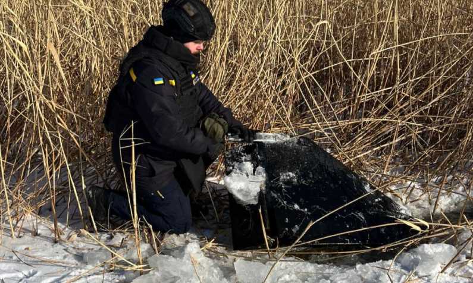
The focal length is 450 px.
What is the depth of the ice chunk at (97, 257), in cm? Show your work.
Edges: (82, 261), (110, 253)
Physical size ≈ 11.2 cm
Size in the image = √((110 - 82)² + (261 - 253)²) = 29 px
Depth = focal length · physical size / size in the image = 450 · 11.2 / 29 = 173.8 cm
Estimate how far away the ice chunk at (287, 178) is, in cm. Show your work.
Edges: (279, 177), (297, 177)
Physical size ≈ 7.5 cm
Size in the image = 297 - 279 = 18 px
Depth = focal length · physical size / size in the image = 450 · 7.5 / 18 = 187.5 cm
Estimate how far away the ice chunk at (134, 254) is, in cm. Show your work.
Edges: (125, 257), (152, 247)
Physical size ≈ 11.6 cm
Size in the image = √((152 - 125)² + (257 - 247)²) = 29 px
Depth = focal length · physical size / size in the image = 450 · 11.6 / 29 = 180.0 cm
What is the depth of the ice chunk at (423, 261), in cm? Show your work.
Edges: (404, 269), (454, 246)
Physical size ≈ 20.1 cm
Size in the image = √((454 - 404)² + (269 - 246)²) = 55 px
Depth = focal length · physical size / size in the image = 450 · 20.1 / 55 = 164.5 cm
